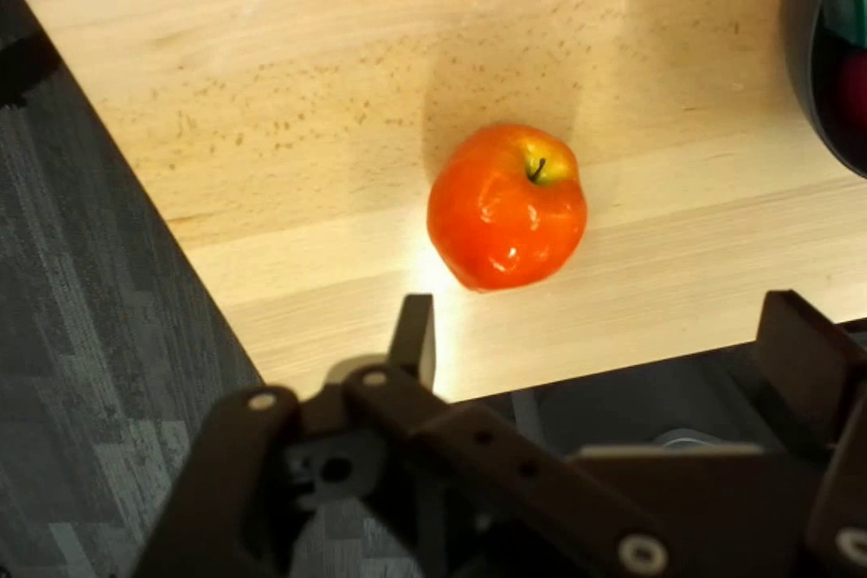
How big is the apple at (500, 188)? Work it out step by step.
Actual span ≈ 7.6 cm
Opposite edges: (486, 127), (522, 285)
Apparent span = √((522 − 486)² + (285 − 127)²) = 162 px
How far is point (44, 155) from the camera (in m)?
1.138
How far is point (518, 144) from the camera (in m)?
0.263
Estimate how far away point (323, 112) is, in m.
0.290
